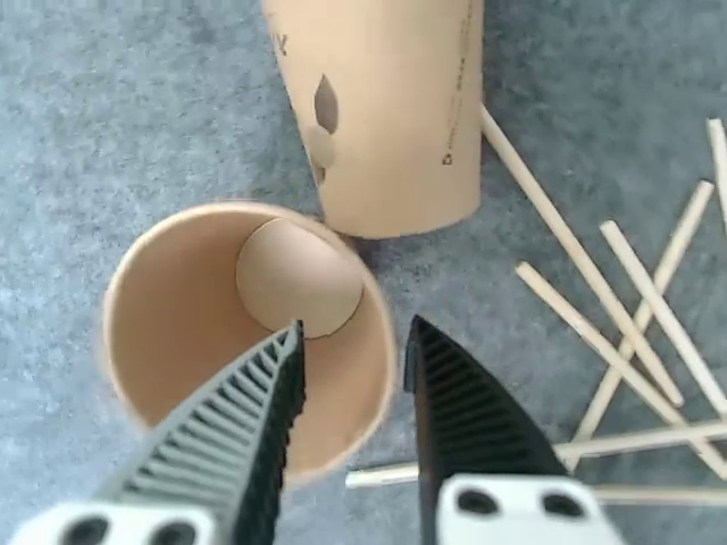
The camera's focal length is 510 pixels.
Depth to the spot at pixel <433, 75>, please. roughly 137 millimeters
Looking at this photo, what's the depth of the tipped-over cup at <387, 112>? roughly 140 millimeters
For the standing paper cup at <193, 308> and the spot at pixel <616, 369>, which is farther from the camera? the spot at pixel <616, 369>
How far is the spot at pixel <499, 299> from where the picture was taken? roughly 209 millimeters
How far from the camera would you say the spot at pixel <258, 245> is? roughly 210 millimeters
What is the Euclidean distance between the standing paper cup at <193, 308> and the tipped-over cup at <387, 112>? roughly 94 millimeters
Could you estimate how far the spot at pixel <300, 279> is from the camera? roughly 212 millimeters
